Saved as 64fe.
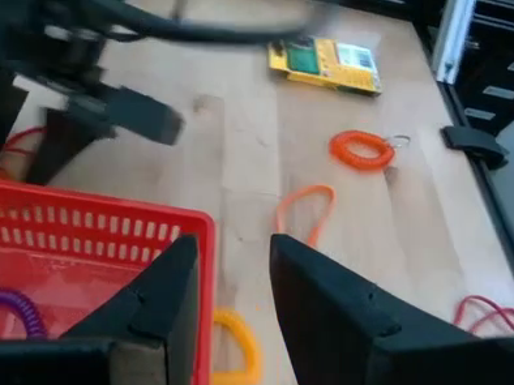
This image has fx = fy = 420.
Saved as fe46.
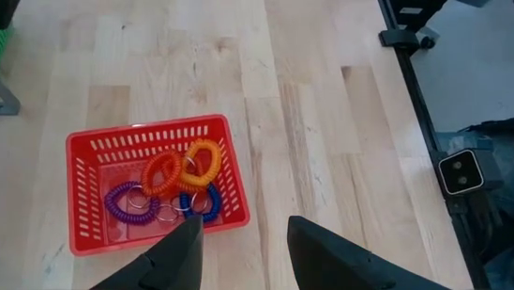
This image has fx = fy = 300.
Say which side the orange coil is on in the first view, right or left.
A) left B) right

B)

